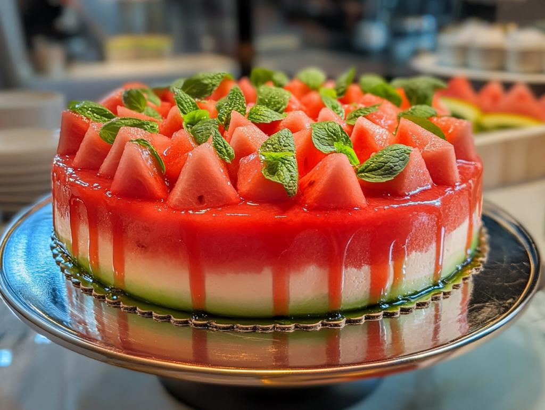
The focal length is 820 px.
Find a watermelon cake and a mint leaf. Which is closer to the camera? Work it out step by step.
Watermelon cake: pixel (268, 191), depth ~ 42.8 cm
Mint leaf: pixel (125, 122), depth ~ 48.1 cm
Compare the depths: 42.8 < 48.1
Answer: watermelon cake
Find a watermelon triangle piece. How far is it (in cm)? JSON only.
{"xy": [203, 182], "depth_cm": 42.6}
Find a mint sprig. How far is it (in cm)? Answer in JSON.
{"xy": [280, 160], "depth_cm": 42.2}
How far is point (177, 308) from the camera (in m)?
0.436
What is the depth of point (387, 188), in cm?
44.3
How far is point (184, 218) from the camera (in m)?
0.421
